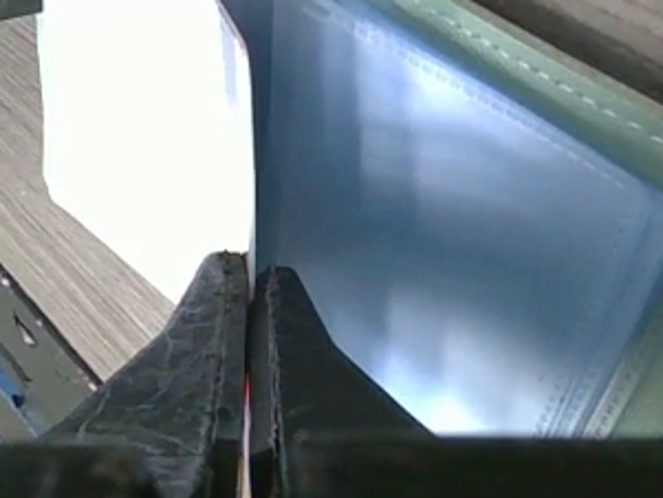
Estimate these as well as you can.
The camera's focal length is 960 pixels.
Q: Camera-wise, the spot at pixel <29, 316> or the spot at pixel <644, 47>, which is closer?
A: the spot at pixel <644, 47>
Q: Which sits further from the lens, the spot at pixel <505, 212> or the spot at pixel <329, 399>?
A: the spot at pixel <505, 212>
Q: Distance, the spot at pixel <644, 47> to the spot at pixel <454, 73>?
A: 2.5 cm
Q: Give the depth of the spot at pixel <465, 199> relative to the camera.
A: 13.1 cm
Q: What's the distance from my viewpoint to the spot at pixel <454, 73>?
A: 12.5 cm
Q: Let me know whether the spot at pixel <553, 225> is farther from the camera than 30 cm.
A: no
